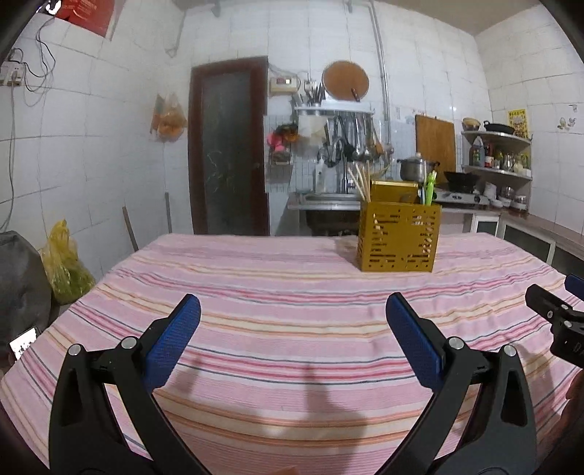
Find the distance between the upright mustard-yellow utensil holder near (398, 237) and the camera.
37.3 cm or so.
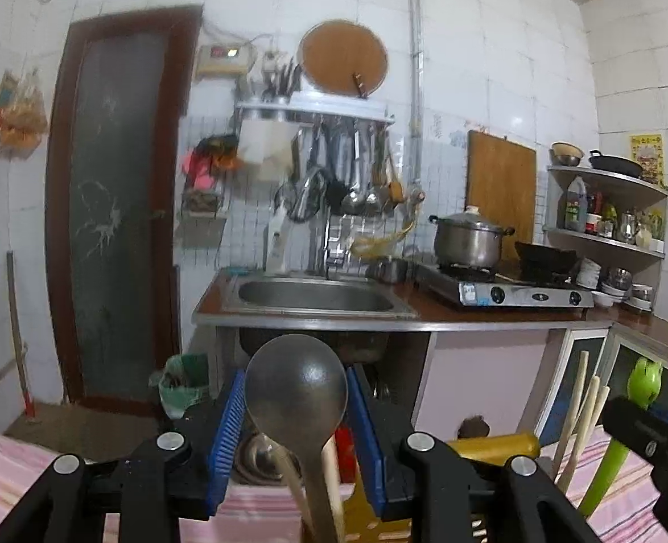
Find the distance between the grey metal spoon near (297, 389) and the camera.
10.7 cm or so.
